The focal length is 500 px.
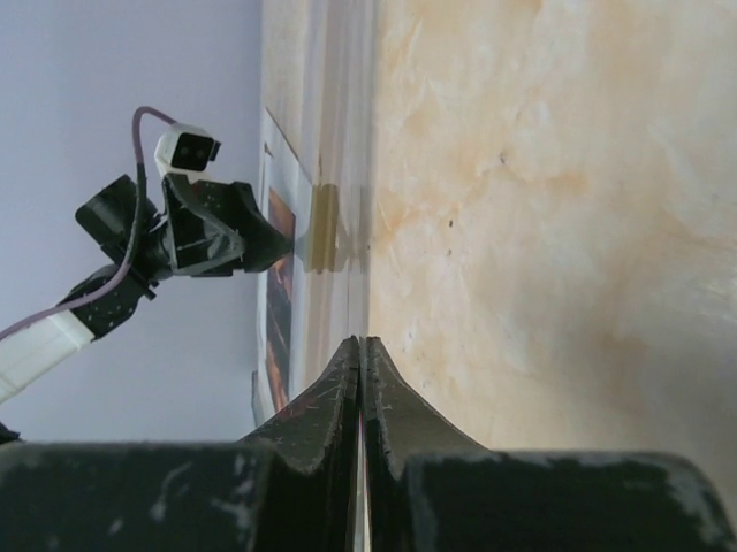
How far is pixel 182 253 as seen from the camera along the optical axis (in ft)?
1.541

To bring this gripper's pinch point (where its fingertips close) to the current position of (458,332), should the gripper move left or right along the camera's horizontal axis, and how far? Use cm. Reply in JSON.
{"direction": "right", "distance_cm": 3.6}

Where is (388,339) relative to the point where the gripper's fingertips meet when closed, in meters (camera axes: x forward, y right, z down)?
(0.108, 0.012, 0.011)

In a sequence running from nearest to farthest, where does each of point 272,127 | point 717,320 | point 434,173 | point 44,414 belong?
point 717,320 < point 434,173 < point 272,127 < point 44,414

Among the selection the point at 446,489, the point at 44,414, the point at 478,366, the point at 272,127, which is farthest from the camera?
the point at 44,414

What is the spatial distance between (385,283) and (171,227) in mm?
293

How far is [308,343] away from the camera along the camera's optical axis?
43.8 cm

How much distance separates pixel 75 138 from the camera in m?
0.743

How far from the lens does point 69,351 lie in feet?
1.782

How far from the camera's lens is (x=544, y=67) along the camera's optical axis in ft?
0.450

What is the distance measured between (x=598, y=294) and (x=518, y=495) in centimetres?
10.0

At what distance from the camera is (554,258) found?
0.135 m

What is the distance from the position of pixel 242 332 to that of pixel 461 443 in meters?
0.897

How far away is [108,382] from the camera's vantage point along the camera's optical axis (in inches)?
35.03

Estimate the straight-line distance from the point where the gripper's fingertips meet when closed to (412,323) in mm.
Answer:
82

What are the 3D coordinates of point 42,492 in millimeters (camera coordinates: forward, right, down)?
(32, -21, 14)

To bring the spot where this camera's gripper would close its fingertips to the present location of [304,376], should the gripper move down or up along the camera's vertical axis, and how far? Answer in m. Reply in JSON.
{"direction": "down", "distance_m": 0.071}

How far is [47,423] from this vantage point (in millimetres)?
883

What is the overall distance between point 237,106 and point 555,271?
75.4cm

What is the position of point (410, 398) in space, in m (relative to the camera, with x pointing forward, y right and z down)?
(0.097, 0.008, 0.024)

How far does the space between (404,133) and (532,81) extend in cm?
9.5

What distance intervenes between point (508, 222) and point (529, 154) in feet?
0.071

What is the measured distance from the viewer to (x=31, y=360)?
0.537m

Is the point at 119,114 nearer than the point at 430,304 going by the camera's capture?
No

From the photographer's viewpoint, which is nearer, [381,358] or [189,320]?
[381,358]

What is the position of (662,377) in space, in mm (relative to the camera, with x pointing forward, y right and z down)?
(103, 62, 22)
